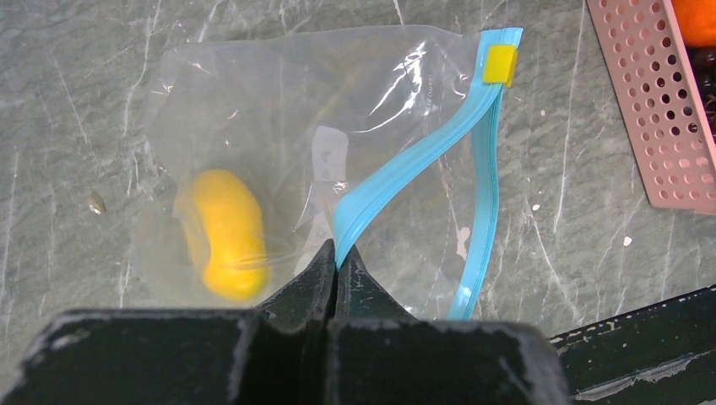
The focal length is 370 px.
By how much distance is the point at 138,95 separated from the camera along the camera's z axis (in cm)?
33.1

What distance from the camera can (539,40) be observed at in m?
0.361

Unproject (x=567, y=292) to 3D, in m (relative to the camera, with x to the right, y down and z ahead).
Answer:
(0.216, 0.090, 0.370)

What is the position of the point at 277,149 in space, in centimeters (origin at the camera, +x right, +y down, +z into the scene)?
(-7.5, -5.2, 34.3)

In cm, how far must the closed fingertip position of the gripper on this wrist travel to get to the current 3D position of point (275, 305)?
6.9

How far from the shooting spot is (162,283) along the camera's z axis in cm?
33.7

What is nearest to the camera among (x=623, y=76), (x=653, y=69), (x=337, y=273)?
(x=337, y=273)

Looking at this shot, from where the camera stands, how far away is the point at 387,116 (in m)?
0.347

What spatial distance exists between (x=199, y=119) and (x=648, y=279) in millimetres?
479

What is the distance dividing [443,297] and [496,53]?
10.64 inches

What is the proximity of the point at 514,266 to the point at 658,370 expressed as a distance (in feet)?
0.633

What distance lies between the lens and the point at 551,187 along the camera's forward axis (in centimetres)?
36.5

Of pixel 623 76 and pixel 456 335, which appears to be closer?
pixel 456 335

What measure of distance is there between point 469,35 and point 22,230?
45.4 cm

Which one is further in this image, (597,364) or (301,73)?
(597,364)

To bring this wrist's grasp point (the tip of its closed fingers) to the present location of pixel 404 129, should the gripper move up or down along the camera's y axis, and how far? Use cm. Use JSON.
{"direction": "up", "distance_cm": 8.9}

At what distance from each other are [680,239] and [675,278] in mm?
41

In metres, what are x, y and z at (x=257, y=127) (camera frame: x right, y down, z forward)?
(-0.093, -0.072, 0.341)

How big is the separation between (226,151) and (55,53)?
0.174 meters

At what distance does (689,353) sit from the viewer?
380 millimetres

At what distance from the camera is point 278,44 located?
13.39 inches

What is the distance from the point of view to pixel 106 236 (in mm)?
332

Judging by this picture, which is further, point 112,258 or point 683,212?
point 683,212

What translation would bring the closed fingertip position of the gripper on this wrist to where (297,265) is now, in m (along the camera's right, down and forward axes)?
(-0.049, 0.039, 0.192)

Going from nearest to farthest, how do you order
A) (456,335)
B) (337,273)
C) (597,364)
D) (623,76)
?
(456,335) → (337,273) → (623,76) → (597,364)

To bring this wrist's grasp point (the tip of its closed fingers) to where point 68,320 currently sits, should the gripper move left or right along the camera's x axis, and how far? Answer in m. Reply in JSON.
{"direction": "left", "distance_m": 0.021}

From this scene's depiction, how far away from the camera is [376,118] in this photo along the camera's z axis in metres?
0.346
